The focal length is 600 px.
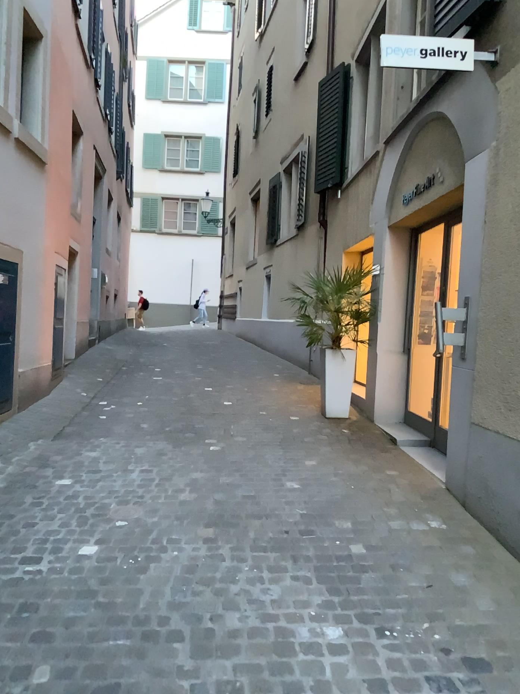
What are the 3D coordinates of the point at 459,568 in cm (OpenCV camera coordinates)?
(95, 105, 286)

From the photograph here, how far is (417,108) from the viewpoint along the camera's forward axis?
15.1 ft

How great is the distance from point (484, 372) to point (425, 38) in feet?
6.80

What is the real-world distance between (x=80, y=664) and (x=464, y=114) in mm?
3957

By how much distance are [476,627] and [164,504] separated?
1807 mm

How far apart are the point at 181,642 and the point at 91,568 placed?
0.69 m

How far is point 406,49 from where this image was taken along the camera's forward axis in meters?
3.58

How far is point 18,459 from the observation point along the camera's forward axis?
4.19 m

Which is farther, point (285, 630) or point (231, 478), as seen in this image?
point (231, 478)

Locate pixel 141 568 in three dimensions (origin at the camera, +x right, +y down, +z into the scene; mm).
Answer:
(-535, 1006, 2723)

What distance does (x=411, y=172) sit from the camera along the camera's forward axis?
4.92 m

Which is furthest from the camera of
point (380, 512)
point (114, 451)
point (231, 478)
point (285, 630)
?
point (114, 451)

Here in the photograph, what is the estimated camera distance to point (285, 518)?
11.1ft

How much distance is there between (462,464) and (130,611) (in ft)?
7.40

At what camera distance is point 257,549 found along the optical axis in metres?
2.98

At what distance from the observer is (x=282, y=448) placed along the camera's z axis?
4746 millimetres

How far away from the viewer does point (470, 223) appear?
3753mm

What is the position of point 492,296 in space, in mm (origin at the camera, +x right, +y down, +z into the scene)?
(1372, -298, 3526)

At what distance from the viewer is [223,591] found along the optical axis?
2564mm

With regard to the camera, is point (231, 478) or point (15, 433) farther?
point (15, 433)

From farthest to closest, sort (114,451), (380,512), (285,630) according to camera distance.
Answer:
(114,451) > (380,512) > (285,630)

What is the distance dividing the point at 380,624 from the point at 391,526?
0.99 m
